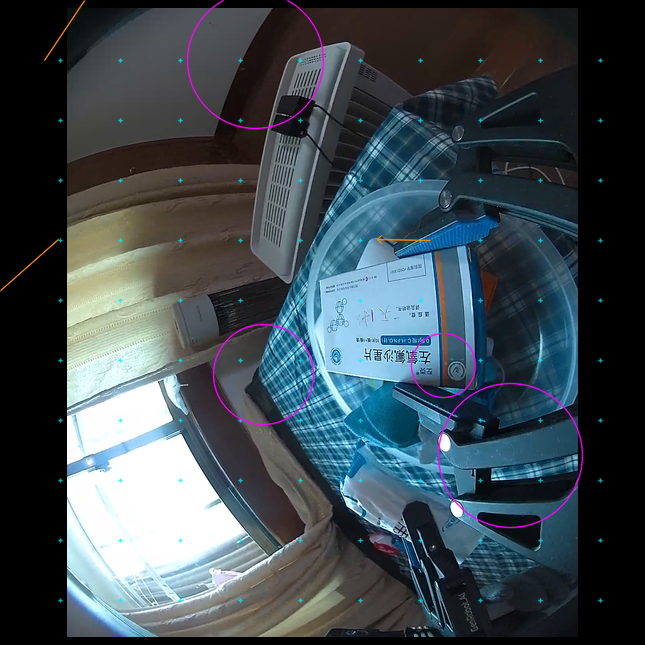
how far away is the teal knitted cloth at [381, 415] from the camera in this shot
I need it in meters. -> roughly 0.150 m
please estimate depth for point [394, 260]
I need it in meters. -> roughly 0.114 m
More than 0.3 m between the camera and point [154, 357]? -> yes
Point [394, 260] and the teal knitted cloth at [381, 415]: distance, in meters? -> roughly 0.099 m
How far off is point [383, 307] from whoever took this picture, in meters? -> roughly 0.122 m
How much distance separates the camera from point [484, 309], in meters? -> roughly 0.093 m
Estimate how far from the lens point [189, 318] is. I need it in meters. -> roughly 0.484 m
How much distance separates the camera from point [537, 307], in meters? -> roughly 0.111 m
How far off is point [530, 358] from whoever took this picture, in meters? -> roughly 0.122 m
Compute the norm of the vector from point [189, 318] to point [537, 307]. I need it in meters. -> roughly 0.591 m
